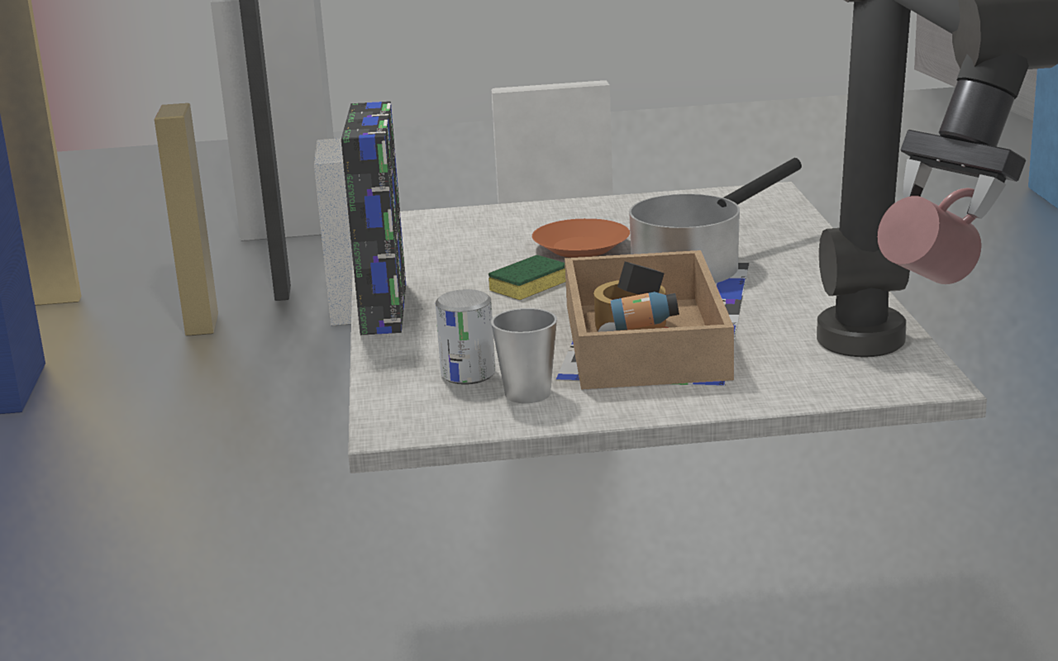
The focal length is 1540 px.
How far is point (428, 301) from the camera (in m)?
2.337
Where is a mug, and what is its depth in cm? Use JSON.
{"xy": [931, 238], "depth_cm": 169.4}
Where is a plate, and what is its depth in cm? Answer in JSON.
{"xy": [580, 236], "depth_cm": 256.8}
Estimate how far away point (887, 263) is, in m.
2.028
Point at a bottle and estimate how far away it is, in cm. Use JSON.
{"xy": [643, 310], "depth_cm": 205.3}
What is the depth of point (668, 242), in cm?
231.3
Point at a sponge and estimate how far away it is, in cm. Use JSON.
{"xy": [527, 277], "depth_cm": 232.8}
